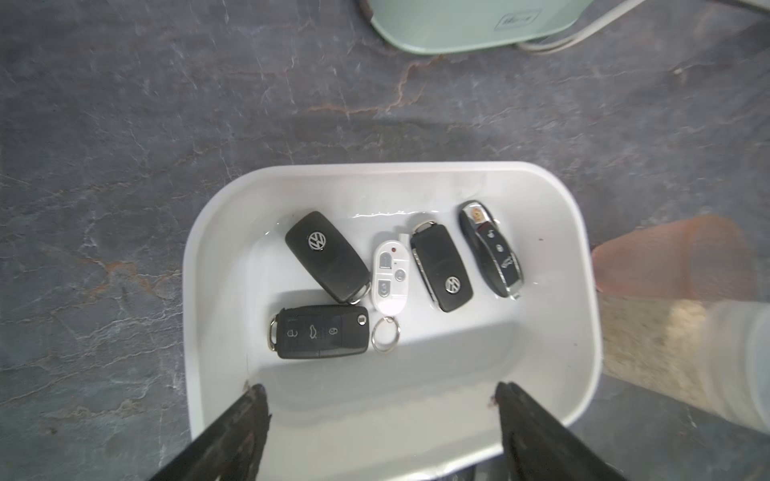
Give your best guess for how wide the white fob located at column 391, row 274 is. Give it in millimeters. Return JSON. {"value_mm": 29}
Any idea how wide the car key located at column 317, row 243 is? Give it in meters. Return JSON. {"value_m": 0.033}
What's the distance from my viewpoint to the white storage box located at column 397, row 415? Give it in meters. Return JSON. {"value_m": 0.195}
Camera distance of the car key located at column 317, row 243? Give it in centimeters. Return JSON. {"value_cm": 18.8}
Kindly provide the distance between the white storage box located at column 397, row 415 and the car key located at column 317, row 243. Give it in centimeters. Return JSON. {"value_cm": 13.0}
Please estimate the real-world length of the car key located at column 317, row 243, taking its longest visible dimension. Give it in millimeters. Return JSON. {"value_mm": 69}
